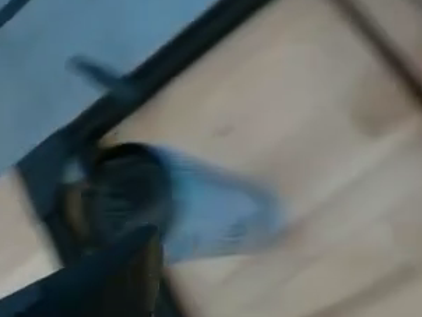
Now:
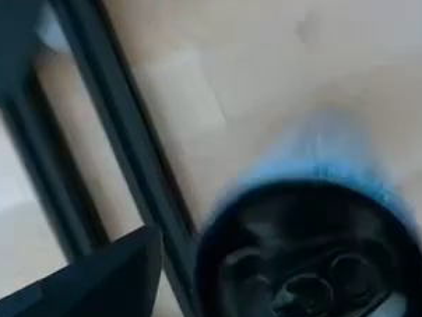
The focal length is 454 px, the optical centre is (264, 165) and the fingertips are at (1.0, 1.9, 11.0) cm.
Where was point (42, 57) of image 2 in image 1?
[67, 190]
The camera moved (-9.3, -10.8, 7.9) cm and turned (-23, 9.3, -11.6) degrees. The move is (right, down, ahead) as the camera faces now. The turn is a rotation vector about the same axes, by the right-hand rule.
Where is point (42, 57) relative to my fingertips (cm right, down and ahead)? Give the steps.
Match in image 1: (67, 190)
Lens distortion: small
With the camera's turn undone = (67, 190) rotated by (23, -9.3, 11.6) degrees = (-31, -63)
Parallax in y = -63 - 57 = -120 px
Pixels from centre = -63 - 165 = -228 px
Depth = (focal length * move down - pixels from centre * move ahead) / parallax = (454 * (-10.8) - (-228) * 7.9) / (-120) = (-4903.2 - (-1801.2)) / (-120) = -3102 / (-120) = 25.9 cm
Right of the camera = (x - centre x) * depth / focal length = (42 - 264) * 25.9 / 454 = -12.7 cm
Down from the camera = (y - centre y) * depth / focal length = (57 - 165) * 25.9 / 454 = -6.2 cm
Offset = (right, down, depth) - fingertips = (-12.7, -6.2, 25.9) - (1.0, 1.9, 11.0) = (-13.7, -8.1, 14.9) cm
Between the fingers? no
